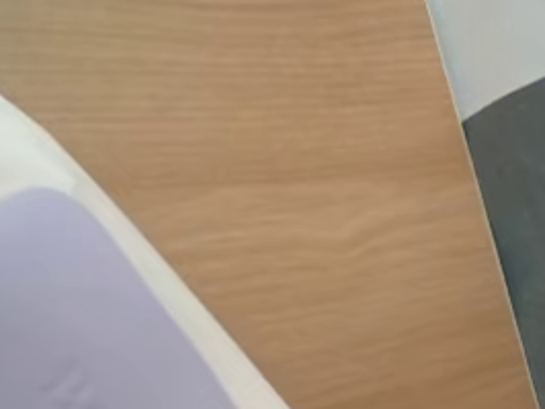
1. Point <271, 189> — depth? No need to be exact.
approx. 31 cm
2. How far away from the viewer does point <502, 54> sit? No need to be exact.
approx. 36 cm
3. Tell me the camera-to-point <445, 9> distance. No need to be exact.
approx. 39 cm
